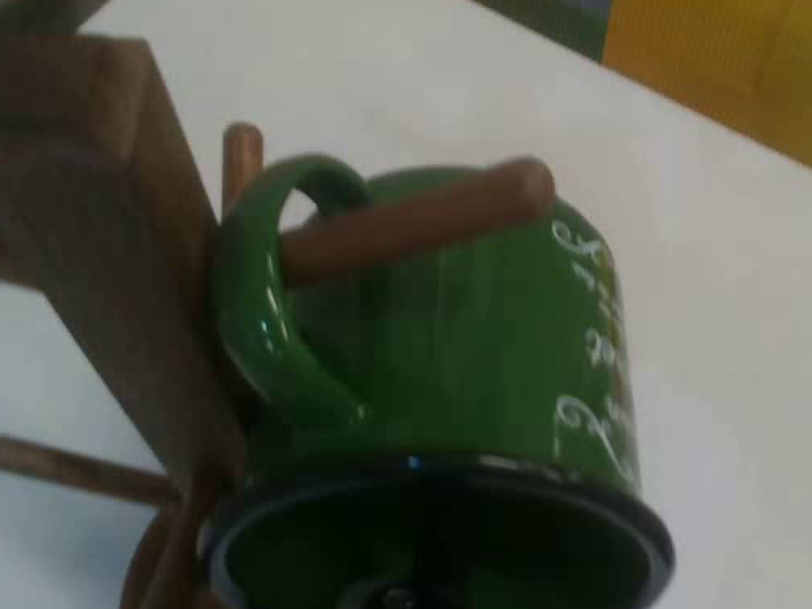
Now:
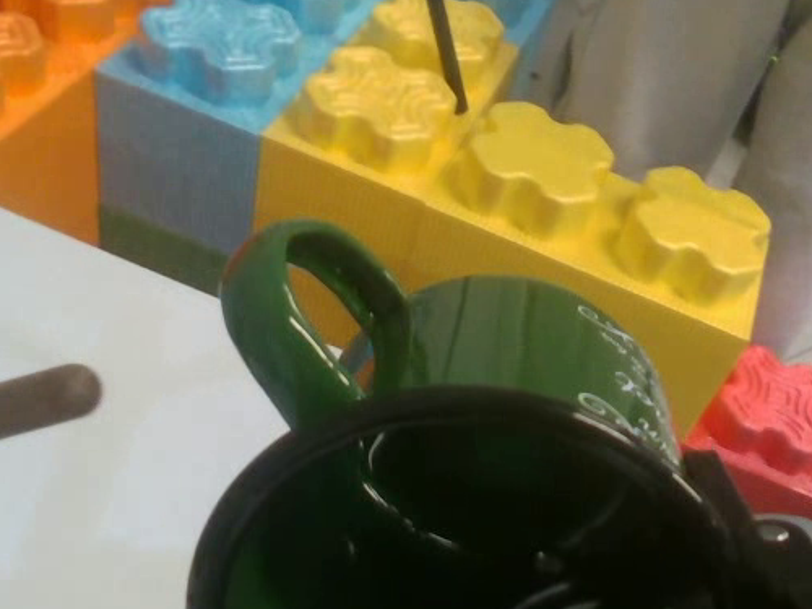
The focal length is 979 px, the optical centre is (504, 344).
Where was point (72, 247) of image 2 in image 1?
[457, 3]
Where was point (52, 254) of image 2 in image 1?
[440, 10]
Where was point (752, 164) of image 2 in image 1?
out of view
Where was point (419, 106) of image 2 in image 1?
out of view
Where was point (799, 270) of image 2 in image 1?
out of view
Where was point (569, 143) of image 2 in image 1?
out of view
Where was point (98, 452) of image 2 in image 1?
hidden
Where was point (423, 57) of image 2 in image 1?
out of view
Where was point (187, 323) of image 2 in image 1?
[565, 88]
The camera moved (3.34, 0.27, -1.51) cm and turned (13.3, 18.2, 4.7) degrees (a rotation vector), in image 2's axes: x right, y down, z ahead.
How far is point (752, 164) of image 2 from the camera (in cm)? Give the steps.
Same point in image 1: out of view, so can't triangulate
Depth: about 110.4 cm
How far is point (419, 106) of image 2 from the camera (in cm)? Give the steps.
Same point in image 1: out of view, so can't triangulate
Depth: about 97.6 cm
